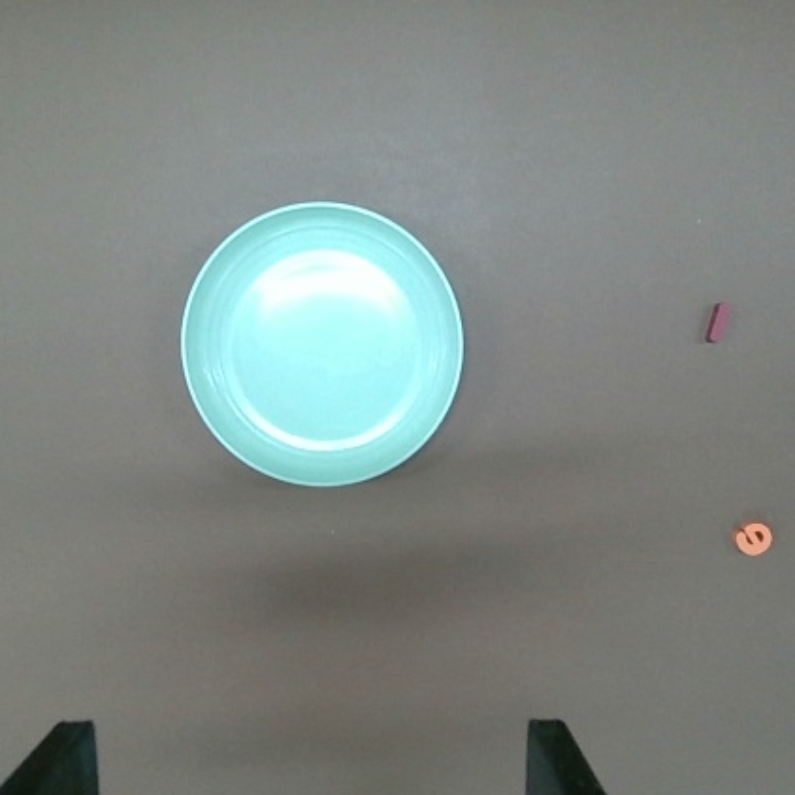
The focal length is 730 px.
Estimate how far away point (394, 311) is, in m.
0.524
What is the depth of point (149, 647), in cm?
58.2
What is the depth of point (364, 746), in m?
0.595
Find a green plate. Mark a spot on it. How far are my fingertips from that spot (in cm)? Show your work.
Where the fingertips would meet: pixel (314, 736), depth ≈ 16.4 cm
Green plate: pixel (323, 330), depth ≈ 52.8 cm
Ahead = object depth - fingertip depth = 52.8 - 16.4 = 36.4 cm
Right of the fingertips ≈ -1.6 cm
Down from the fingertips ≈ -15.6 cm
Distance = √(ahead² + right² + down²) = √(36.4² + (-1.6)² + (-15.6)²) = 39.6 cm
